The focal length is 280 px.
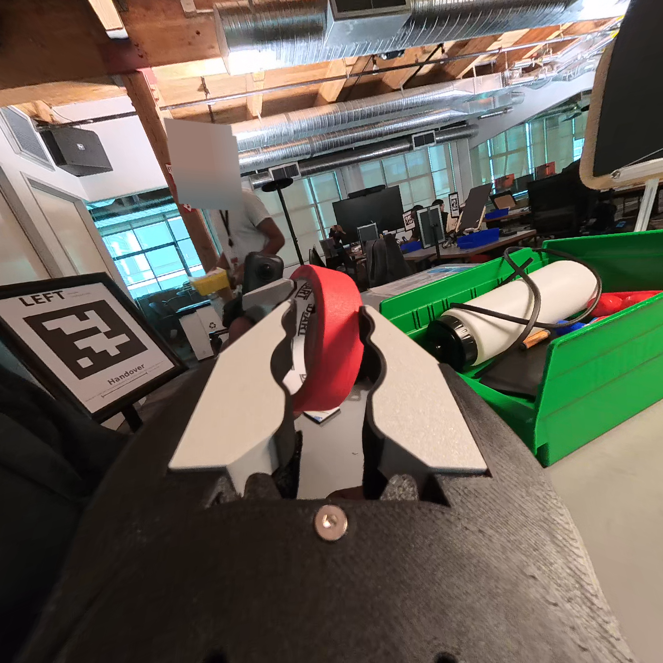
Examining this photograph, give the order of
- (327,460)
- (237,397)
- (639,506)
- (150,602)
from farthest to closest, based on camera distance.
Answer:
(327,460), (639,506), (237,397), (150,602)

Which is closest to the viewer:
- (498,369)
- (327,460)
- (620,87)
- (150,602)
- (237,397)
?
(150,602)

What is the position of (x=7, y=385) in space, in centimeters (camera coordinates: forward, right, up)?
(31.2, -36.3, -6.1)

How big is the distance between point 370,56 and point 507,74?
2903mm

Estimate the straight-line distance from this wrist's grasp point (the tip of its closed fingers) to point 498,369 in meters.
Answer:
0.251

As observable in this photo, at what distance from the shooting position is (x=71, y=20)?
7.263ft

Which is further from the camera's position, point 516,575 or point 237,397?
point 237,397

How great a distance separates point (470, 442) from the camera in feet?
0.231

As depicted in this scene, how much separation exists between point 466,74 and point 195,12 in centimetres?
464.8

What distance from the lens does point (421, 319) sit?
1.189 ft

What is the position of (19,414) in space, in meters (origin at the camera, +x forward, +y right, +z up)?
(0.290, -0.326, -0.086)

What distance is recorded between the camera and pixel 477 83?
15.489 ft

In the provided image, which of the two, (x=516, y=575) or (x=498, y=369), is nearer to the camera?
(x=516, y=575)

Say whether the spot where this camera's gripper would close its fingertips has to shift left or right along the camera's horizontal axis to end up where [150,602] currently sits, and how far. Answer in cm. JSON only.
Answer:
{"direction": "left", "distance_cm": 2.5}

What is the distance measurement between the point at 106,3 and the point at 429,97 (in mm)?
4339

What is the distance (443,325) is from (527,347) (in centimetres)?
10.4

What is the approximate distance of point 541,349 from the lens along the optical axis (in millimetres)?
321

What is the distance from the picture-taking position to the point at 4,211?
2.338 m

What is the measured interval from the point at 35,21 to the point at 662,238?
399.0 cm

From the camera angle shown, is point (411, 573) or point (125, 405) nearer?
point (411, 573)

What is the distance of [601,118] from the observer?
466 mm

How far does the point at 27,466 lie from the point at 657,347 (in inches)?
19.78

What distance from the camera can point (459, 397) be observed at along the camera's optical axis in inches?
3.27

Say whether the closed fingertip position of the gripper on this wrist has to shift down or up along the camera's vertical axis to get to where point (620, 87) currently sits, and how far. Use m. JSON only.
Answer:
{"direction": "up", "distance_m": 0.371}

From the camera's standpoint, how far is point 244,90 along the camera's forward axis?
12.104 feet

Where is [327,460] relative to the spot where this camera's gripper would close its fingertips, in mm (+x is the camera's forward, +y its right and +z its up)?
(110, -1, -136)

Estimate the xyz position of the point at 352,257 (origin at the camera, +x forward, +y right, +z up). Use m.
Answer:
(4.018, 0.307, 1.075)
